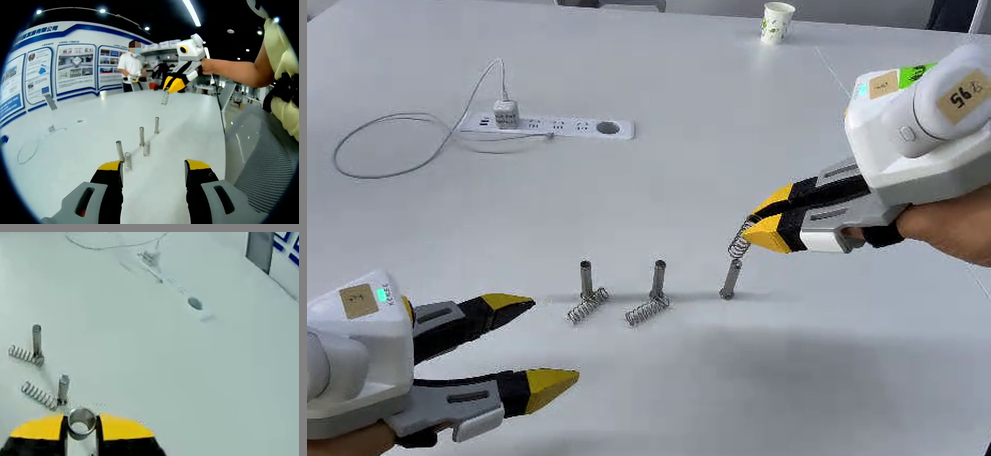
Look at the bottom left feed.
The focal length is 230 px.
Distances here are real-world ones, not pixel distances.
### Please compute the straight-line distance between the spot at pixel (7, 408) and the spot at pixel (237, 271).
31.4 in

### Tell me how far into the scene the spot at pixel (209, 333) sits, measured from the camera.
18.2 in

### Depth check: is the spot at pixel (191, 353) in front of the spot at pixel (187, 236) from the camera's point of view? Return a boolean.
True

### In three-dimensional space, how far apart are the spot at pixel (209, 333) and the spot at pixel (27, 278)?
15.4 in

### What distance separates the spot at pixel (27, 278) from the camera?
15.4 in

### Camera-to-spot at pixel (20, 281) range?
14.9 in

### What's the z-distance of the spot at pixel (7, 408) from the camera?
9.1 in

### Estimate depth: the spot at pixel (237, 271).
29.8 in

